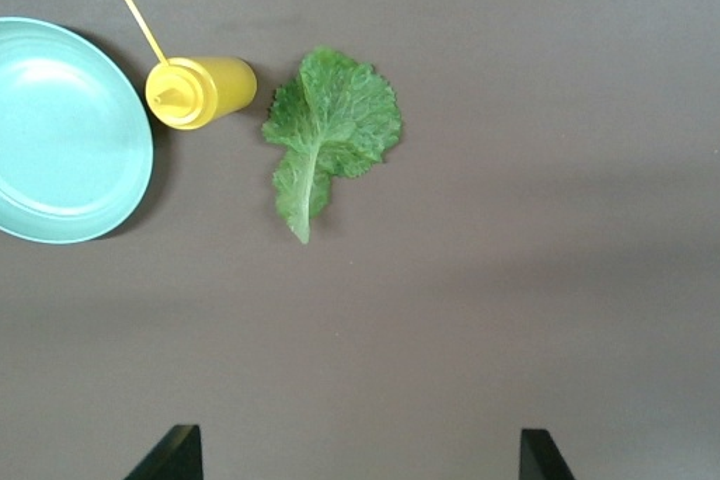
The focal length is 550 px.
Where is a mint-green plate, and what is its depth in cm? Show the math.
Location: (51, 136)
Endpoints: (51, 24), (51, 242)
Apparent size = 242 − 24 = 218 px
Physical size ≈ 19.6 cm
Distance from the camera = focal length × physical size / apparent size = 550 × 19.6 / 218 = 49.4 cm
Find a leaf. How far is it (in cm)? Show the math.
Location: (334, 118)
Endpoints: (274, 183), (375, 74)
Apparent size = √((375 − 274)² + (183 − 74)²) = 149 px
Physical size ≈ 13.6 cm
Distance from the camera = focal length × physical size / apparent size = 550 × 13.6 / 149 = 50.2 cm
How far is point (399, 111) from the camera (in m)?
0.509
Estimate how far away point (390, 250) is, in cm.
55.2
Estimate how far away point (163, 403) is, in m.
0.597
